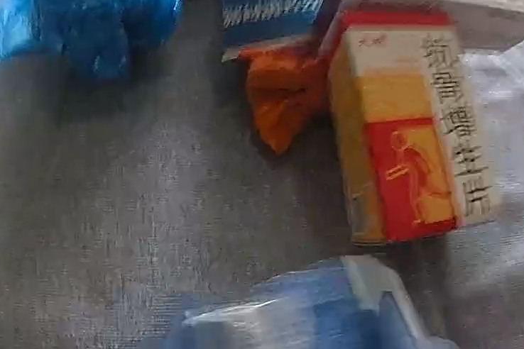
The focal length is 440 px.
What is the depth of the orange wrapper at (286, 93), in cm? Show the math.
Physical size ≈ 4.6 cm
Edge pixels: (286, 47), (286, 151)
Size in pixels = 151 − 47 = 104 px
Distance from the camera = focal length × physical size ÷ size in pixels = 440 × 4.6 ÷ 104 = 19.5 cm
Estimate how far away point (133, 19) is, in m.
0.18
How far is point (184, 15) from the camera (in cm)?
23.5
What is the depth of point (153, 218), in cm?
17.8
